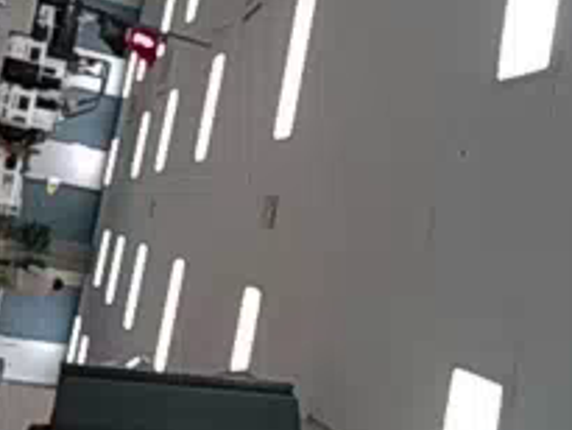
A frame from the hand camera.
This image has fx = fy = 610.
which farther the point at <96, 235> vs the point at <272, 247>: point at <96, 235>
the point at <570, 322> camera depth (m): 2.0
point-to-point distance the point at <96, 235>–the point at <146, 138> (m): 1.9
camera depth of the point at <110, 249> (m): 9.6
